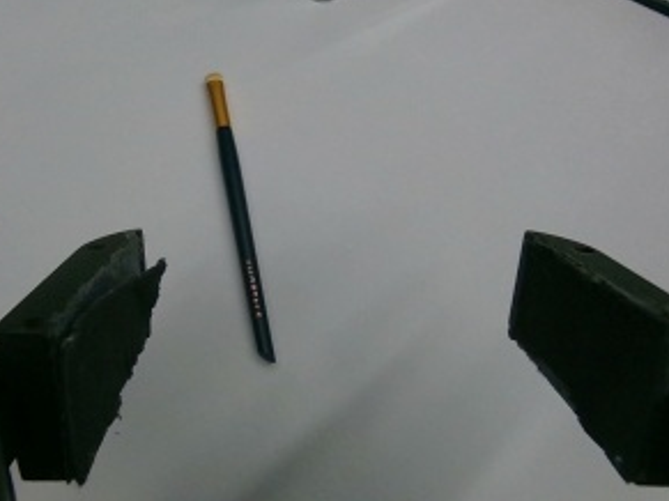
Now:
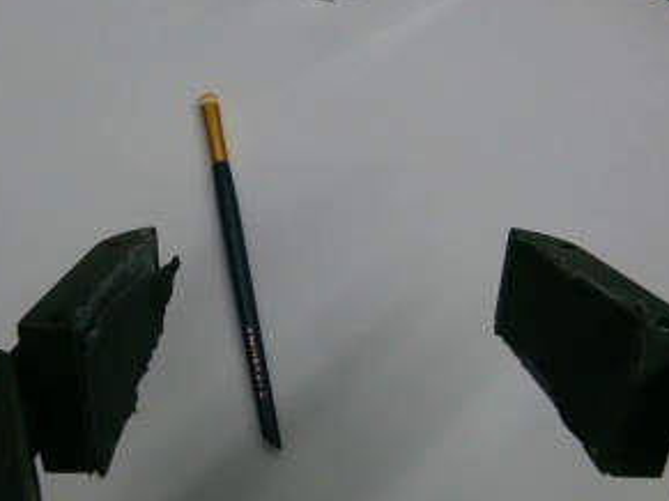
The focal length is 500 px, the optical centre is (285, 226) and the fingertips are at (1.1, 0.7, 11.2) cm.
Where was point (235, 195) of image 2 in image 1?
[237, 159]
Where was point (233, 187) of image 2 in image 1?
[235, 152]
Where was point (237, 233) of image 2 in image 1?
[241, 200]
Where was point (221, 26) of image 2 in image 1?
[226, 22]
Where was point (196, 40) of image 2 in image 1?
[203, 32]
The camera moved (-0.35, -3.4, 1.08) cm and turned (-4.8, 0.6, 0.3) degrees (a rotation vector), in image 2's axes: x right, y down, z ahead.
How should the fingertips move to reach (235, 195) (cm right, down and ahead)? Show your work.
Same point in image 1: (237, 159)
Lens distortion: small
Corrected for the turn = (237, 159) rotated by (4.8, -0.6, -0.3) degrees = (230, 116)
Parallax in y = 116 - 195 = -79 px
Pixels from centre = 116 - 226 = -110 px
Depth = (focal length × move down - pixels from centre × move ahead) / parallax = (500 × (-3.4) - (-110) × 1.08) / (-79) = (-1700 - (-118.8)) / (-79) = -1581.2 / (-79) = 20.0 cm
Right of the camera = (x - centre x) × depth / focal length = (235 - 285) × 20.0 / 500 = -2.0 cm
Down from the camera = (y - centre y) × depth / focal length = (195 - 226) × 20.0 / 500 = -1.2 cm
Offset = (right, down, depth) - fingertips = (-2.0, -1.2, 20.0) - (1.1, 0.7, 11.2) = (-3.1, -1.9, 8.8) cm
Between the fingers? no
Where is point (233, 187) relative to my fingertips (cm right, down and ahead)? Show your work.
Same point in image 1: (235, 152)
Lens distortion: small
Corrected for the turn = (235, 152) rotated by (4.8, -0.6, -0.3) degrees = (228, 109)
Parallax in y = 109 - 187 = -78 px
Pixels from centre = 109 - 226 = -117 px
Depth = (focal length × move down - pixels from centre × move ahead) / parallax = (500 × (-3.4) - (-117) × 1.08) / (-78) = (-1700 - (-126.36)) / (-78) = -1573.64 / (-78) = 20.2 cm
Right of the camera = (x - centre x) × depth / focal length = (233 - 285) × 20.2 / 500 = -2.1 cm
Down from the camera = (y - centre y) × depth / focal length = (187 - 226) × 20.2 / 500 = -1.6 cm
Offset = (right, down, depth) - fingertips = (-2.1, -1.6, 20.2) - (1.1, 0.7, 11.2) = (-3.2, -2.3, 9.0) cm
Between the fingers? no
